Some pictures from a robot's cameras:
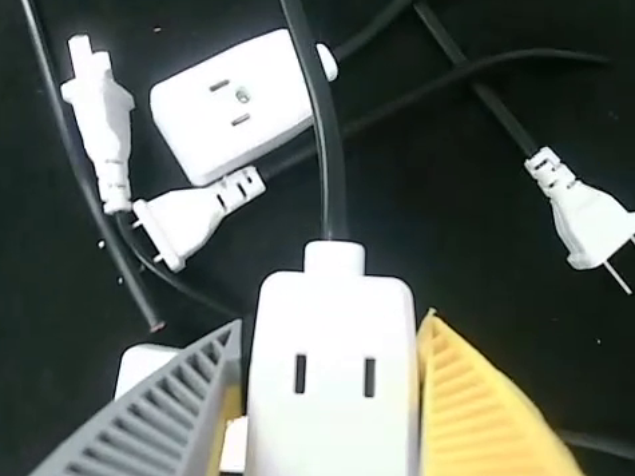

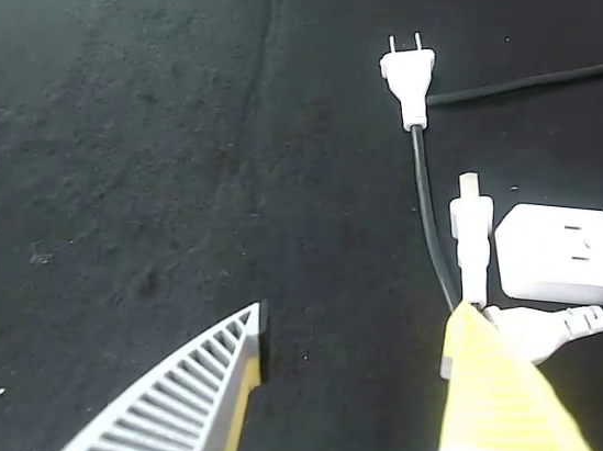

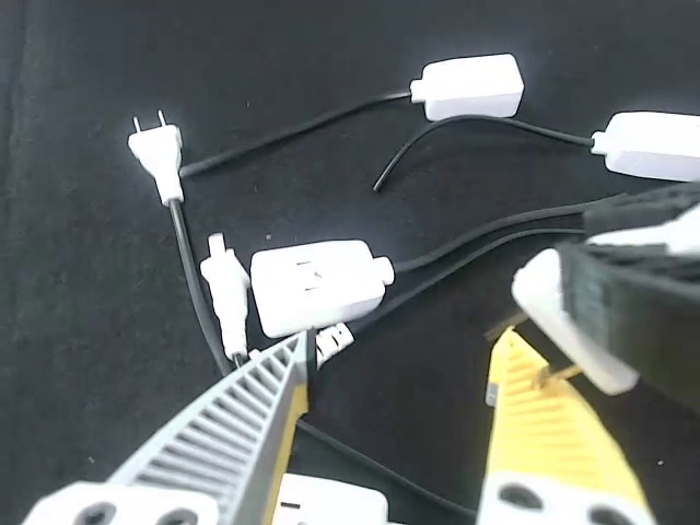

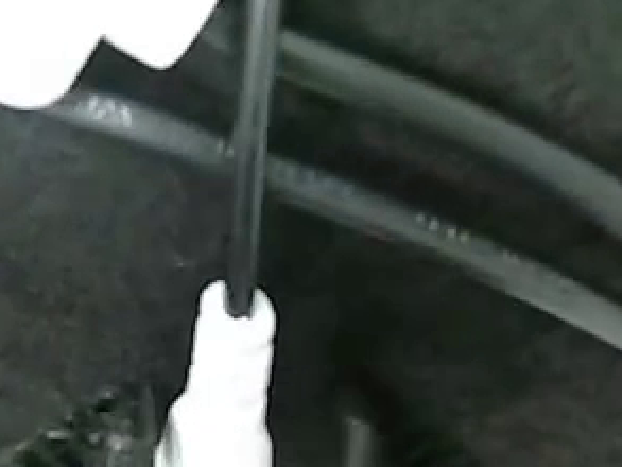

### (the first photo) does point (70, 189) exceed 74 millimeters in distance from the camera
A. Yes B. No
A. Yes

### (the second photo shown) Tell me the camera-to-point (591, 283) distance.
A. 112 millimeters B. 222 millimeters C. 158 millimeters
C. 158 millimeters

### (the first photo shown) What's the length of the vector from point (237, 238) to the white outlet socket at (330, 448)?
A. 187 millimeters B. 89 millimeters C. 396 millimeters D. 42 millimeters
B. 89 millimeters

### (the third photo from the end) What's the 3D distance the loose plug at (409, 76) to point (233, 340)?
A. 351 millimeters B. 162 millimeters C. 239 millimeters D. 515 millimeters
B. 162 millimeters

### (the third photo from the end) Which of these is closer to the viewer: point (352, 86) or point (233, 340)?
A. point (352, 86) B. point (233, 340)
B. point (233, 340)

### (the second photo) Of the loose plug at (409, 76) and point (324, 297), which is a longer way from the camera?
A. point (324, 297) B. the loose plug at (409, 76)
B. the loose plug at (409, 76)

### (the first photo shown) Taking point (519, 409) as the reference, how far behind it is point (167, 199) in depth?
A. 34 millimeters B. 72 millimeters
B. 72 millimeters

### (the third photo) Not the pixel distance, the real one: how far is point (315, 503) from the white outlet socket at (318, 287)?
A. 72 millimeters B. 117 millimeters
A. 72 millimeters

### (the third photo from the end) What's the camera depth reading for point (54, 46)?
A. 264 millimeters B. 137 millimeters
A. 264 millimeters

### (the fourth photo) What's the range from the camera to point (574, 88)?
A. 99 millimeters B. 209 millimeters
A. 99 millimeters

